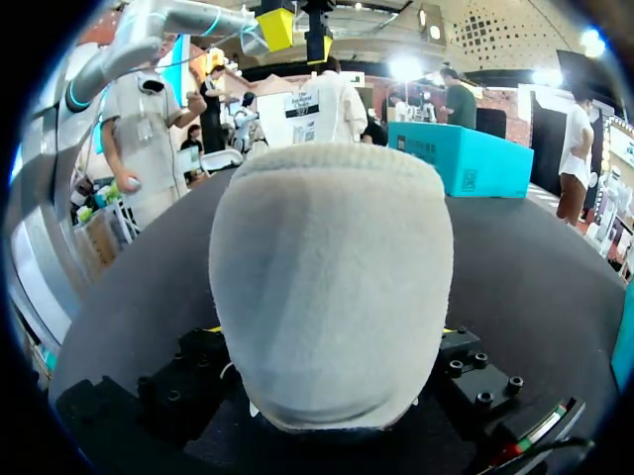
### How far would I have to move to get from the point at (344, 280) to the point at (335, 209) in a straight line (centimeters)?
1.6 cm

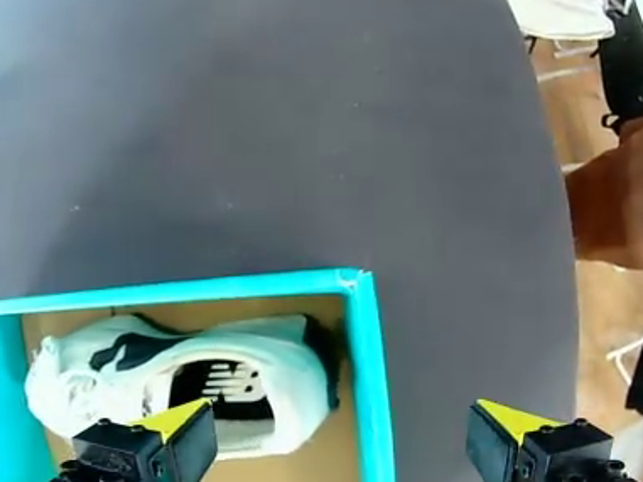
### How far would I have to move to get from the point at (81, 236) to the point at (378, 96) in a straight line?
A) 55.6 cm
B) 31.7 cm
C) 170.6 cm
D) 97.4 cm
B) 31.7 cm

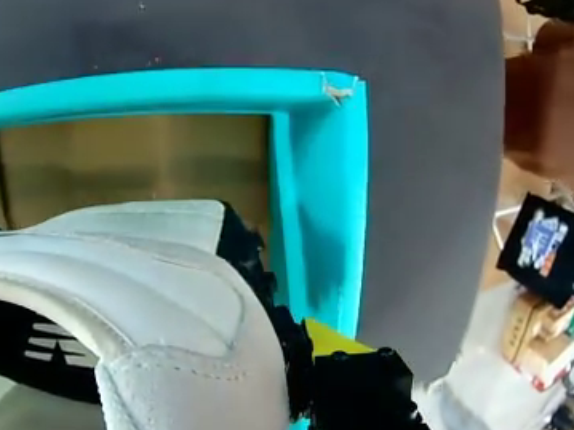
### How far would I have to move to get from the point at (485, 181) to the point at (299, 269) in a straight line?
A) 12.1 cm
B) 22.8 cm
B) 22.8 cm

